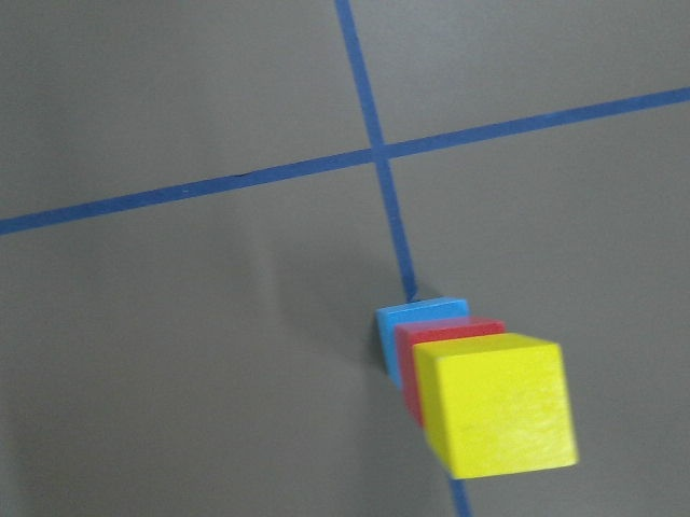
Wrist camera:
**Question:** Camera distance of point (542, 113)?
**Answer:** around 14.6 in

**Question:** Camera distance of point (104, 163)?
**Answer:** around 14.0 in

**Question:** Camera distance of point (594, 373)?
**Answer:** around 14.4 in

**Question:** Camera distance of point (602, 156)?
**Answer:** around 14.6 in

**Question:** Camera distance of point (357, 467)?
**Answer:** around 14.0 in

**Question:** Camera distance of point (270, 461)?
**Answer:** around 13.9 in

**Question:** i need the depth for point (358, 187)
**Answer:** around 14.2 in

